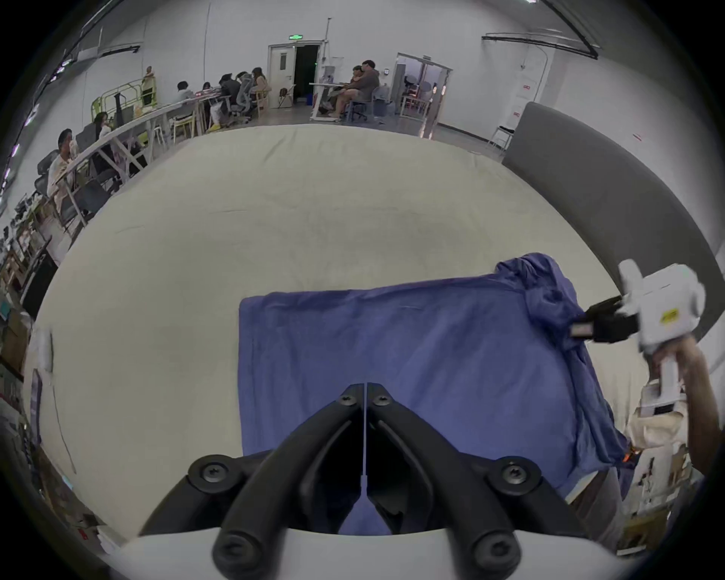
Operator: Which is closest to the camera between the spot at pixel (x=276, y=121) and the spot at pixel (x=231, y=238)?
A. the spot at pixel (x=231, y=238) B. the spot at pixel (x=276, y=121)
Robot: A
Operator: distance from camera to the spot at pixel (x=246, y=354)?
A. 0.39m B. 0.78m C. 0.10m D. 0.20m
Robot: D
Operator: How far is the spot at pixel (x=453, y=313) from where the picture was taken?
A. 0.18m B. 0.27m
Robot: B
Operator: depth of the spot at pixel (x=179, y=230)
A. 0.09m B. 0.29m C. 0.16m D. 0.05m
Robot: B
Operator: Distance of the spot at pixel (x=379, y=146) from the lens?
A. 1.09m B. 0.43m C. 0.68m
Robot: C
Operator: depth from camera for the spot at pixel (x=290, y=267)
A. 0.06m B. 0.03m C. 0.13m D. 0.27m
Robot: D
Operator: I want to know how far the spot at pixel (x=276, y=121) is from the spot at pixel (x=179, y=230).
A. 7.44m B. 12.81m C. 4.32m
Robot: C
